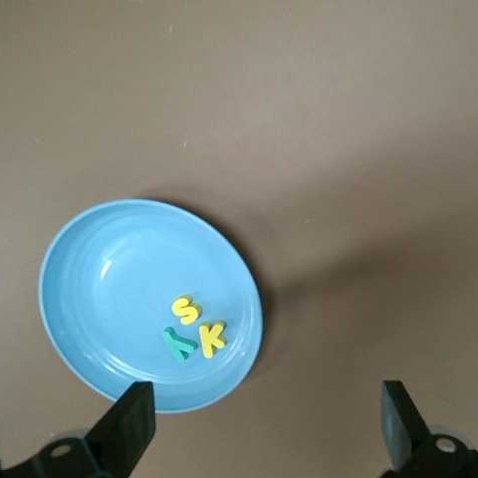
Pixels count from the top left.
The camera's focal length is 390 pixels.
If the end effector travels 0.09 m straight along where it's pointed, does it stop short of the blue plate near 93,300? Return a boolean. True
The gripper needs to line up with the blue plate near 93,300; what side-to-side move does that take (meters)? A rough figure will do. Left 0.17 m
